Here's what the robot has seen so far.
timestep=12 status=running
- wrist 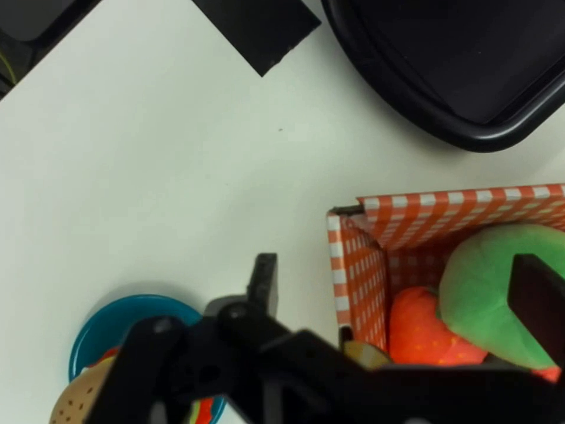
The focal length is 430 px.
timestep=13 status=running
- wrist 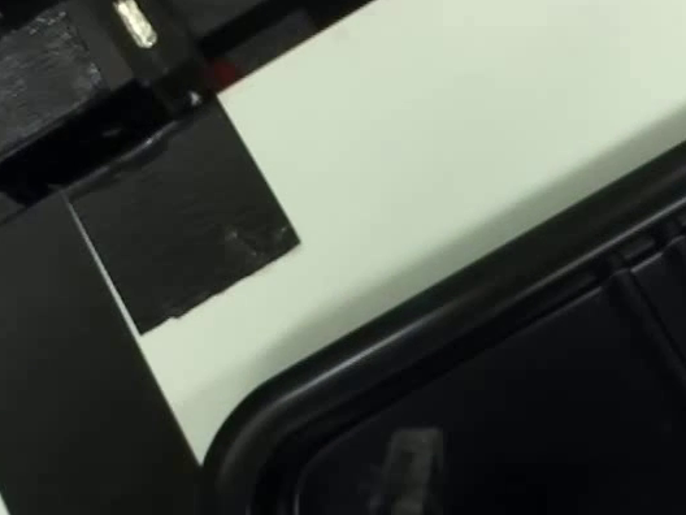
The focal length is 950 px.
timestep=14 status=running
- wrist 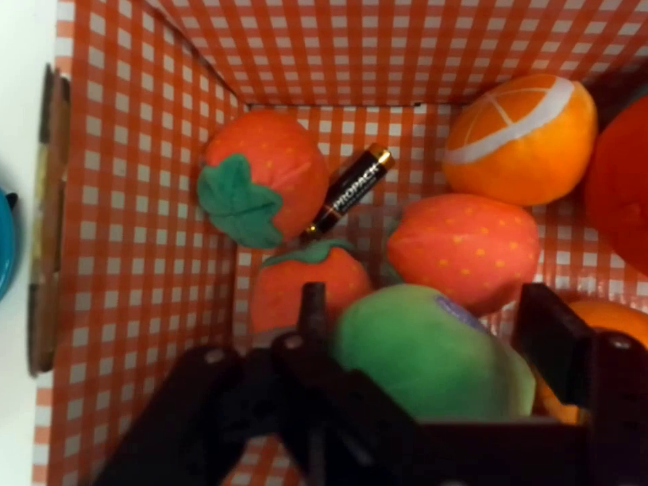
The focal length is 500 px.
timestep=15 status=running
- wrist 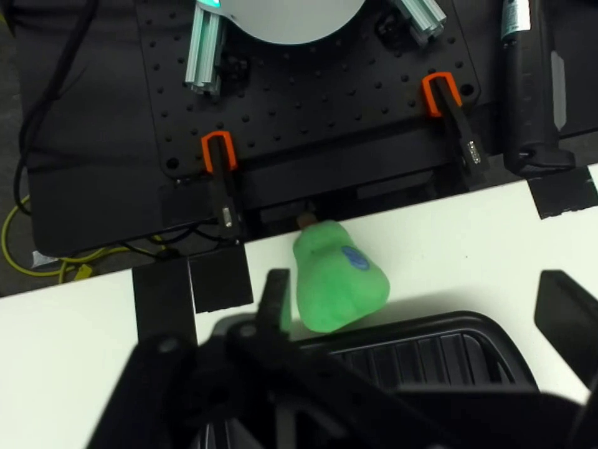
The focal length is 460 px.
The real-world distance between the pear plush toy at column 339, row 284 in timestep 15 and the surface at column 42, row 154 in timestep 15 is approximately 34.0 cm.
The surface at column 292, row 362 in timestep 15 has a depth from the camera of 9.6 cm.
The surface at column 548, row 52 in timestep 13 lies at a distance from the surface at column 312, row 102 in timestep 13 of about 6.7 cm.
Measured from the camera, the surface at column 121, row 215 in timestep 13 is 27.8 cm away.
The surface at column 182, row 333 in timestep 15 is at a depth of 38.4 cm.
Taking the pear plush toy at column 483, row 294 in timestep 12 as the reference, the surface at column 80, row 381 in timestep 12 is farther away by 4.8 cm.
